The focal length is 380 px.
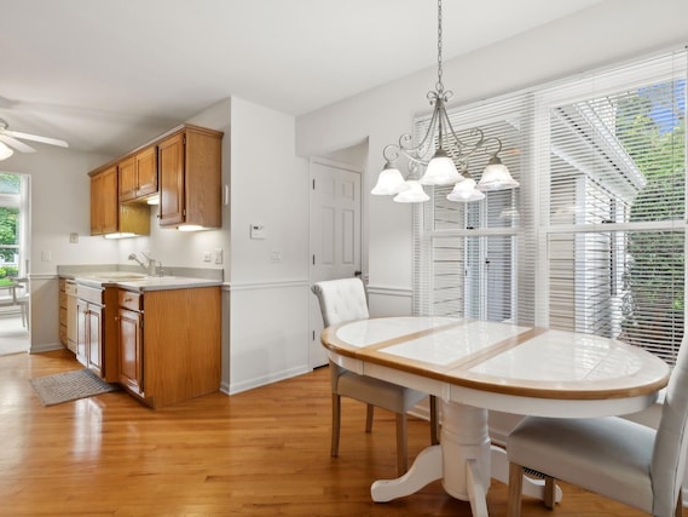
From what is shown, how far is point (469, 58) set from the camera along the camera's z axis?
242cm

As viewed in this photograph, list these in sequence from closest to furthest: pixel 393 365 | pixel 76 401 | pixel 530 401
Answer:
pixel 530 401 → pixel 393 365 → pixel 76 401

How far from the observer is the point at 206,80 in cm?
285

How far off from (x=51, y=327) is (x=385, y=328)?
4515 millimetres

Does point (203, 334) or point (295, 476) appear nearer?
point (295, 476)

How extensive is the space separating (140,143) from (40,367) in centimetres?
259

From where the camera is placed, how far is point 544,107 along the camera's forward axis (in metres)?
2.13

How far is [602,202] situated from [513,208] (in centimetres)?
46

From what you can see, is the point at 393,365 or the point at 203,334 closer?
the point at 393,365

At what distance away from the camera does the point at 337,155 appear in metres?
3.96

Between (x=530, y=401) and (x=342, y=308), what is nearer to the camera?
(x=530, y=401)

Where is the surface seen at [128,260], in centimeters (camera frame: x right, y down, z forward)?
(-277, 3, 489)

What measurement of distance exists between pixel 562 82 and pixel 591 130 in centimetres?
31

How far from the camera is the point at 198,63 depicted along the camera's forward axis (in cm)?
260

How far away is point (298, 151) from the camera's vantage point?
357 centimetres

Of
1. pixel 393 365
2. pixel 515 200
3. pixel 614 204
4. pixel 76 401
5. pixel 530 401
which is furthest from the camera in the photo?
pixel 76 401

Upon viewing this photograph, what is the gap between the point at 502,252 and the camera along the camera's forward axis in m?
2.33

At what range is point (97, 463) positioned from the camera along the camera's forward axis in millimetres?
2064

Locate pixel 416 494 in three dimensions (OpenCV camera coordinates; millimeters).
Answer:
(348, 1126, 1785)

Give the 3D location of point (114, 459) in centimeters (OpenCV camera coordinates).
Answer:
(-127, 111, 210)

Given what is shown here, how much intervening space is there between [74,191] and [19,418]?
303 cm

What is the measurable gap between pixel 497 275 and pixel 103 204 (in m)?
4.33

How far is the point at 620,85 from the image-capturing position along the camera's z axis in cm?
187
